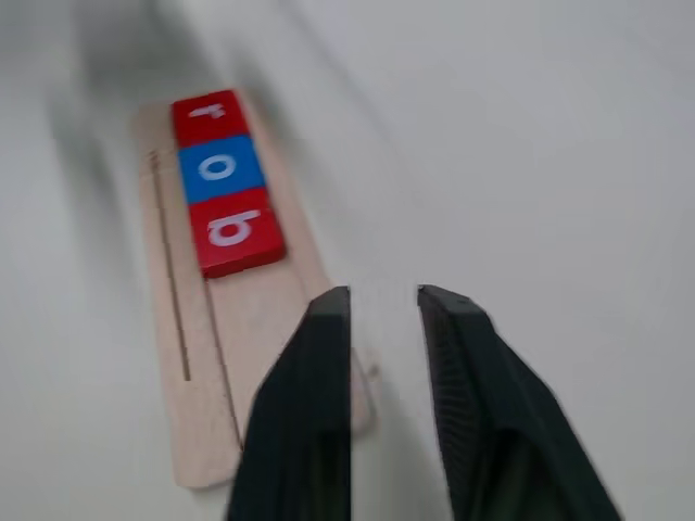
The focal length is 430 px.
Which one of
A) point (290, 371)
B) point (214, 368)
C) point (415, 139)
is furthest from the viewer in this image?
point (415, 139)

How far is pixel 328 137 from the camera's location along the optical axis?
7.73 inches

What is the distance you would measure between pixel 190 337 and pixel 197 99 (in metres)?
0.109

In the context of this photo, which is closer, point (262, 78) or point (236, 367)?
point (236, 367)

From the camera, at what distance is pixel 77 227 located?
17.1 centimetres

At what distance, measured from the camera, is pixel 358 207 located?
177mm

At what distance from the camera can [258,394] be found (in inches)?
2.66

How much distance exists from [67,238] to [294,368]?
144 millimetres

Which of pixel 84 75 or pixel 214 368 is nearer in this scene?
pixel 214 368

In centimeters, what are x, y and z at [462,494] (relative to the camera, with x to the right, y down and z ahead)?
(2.0, 3.9, 7.1)

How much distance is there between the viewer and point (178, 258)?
154 millimetres

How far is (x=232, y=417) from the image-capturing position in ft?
0.409

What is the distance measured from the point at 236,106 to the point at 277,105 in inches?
1.00

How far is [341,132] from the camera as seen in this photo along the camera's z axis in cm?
19.8

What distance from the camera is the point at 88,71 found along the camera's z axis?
217 mm

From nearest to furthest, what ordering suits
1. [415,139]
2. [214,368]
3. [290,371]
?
[290,371]
[214,368]
[415,139]

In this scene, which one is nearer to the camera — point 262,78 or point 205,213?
point 205,213

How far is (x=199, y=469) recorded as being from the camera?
4.68 inches

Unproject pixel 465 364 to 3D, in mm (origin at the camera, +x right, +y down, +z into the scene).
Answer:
(20, 17, 69)

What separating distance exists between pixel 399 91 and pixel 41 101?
0.572 feet

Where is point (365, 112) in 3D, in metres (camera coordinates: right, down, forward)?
(0.010, -0.070, 0.204)

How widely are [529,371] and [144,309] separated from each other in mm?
131

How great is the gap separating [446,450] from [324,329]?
32 millimetres
